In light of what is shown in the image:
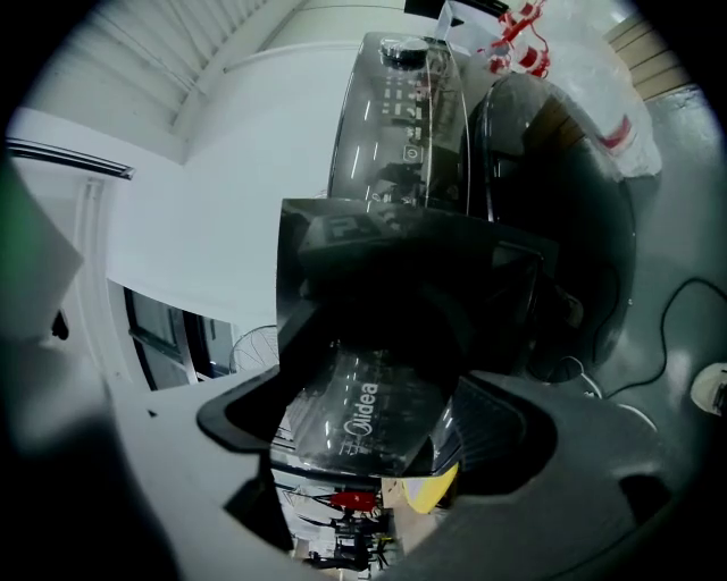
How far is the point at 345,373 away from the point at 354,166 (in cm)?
16.9

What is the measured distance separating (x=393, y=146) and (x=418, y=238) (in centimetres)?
13.3

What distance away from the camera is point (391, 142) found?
134 millimetres

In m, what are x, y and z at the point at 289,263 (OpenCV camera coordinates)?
(-0.033, -0.010, 0.070)

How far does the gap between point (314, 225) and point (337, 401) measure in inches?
3.54

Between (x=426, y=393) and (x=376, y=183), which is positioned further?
(x=376, y=183)

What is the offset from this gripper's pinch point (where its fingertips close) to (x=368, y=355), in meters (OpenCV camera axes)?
(0.009, -0.021, -0.029)

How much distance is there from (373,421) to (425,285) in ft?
0.28

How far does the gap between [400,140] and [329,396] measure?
215 mm

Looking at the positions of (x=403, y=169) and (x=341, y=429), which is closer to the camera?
(x=341, y=429)

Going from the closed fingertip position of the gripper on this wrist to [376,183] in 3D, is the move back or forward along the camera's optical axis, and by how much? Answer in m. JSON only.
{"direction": "forward", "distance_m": 0.034}

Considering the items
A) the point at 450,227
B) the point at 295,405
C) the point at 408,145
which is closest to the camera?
the point at 450,227

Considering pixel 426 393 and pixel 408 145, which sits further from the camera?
pixel 408 145

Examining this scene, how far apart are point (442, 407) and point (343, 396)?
0.06 metres

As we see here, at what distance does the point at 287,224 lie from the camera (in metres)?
0.07

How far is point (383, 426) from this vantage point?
86mm

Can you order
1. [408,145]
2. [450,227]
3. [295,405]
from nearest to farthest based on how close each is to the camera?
[450,227] → [295,405] → [408,145]

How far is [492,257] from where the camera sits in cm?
6.5

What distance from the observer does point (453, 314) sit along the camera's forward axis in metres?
0.07

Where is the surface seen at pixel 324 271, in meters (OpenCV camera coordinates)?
(-0.017, -0.007, 0.070)

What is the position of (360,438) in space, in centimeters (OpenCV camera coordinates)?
(-0.3, 9.8, 8.9)

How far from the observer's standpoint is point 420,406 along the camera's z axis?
0.08 meters

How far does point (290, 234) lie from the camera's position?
67 millimetres

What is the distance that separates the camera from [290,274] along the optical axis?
71 mm

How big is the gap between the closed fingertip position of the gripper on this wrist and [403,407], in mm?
40

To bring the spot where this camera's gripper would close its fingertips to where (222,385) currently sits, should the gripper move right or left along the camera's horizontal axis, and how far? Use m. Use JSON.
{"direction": "left", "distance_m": 0.053}

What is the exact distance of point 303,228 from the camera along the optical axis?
0.220ft
